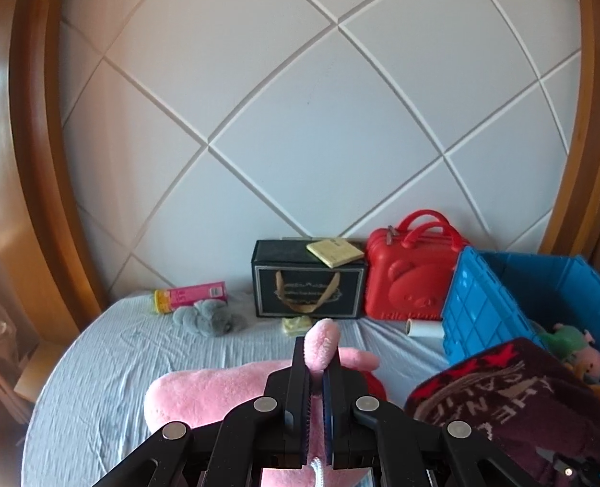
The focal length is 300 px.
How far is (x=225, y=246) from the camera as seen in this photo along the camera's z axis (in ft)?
2.75

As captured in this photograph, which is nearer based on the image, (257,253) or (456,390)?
(456,390)

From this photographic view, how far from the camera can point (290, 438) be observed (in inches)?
2.60

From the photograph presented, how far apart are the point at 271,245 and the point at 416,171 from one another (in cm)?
43.1

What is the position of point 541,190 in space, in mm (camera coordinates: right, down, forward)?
(790, -198, 730)

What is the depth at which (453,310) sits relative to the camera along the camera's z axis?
56.6 cm

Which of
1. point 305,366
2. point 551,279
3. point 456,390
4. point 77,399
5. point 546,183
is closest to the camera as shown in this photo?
point 305,366

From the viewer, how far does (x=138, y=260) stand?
0.86 m

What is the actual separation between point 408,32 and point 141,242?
94.0cm

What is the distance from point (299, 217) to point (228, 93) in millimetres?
377

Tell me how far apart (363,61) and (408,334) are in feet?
2.33

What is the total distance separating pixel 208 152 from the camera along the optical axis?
704mm

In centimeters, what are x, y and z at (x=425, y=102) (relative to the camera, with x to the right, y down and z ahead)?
(30.7, -36.0, 63.7)

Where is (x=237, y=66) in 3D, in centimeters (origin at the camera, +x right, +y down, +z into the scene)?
(-15.1, -42.0, 60.1)

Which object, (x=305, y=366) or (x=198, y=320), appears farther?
(x=198, y=320)

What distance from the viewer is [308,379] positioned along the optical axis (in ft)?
0.30

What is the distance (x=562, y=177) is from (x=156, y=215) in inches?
49.05

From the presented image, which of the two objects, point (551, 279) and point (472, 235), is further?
point (472, 235)

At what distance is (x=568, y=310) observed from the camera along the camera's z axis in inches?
21.00

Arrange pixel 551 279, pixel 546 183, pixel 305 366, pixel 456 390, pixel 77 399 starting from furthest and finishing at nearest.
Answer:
1. pixel 546 183
2. pixel 551 279
3. pixel 77 399
4. pixel 456 390
5. pixel 305 366

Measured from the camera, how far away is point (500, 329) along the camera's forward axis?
0.39 meters

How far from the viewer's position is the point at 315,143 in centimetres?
69.9

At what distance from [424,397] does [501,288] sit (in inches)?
13.11
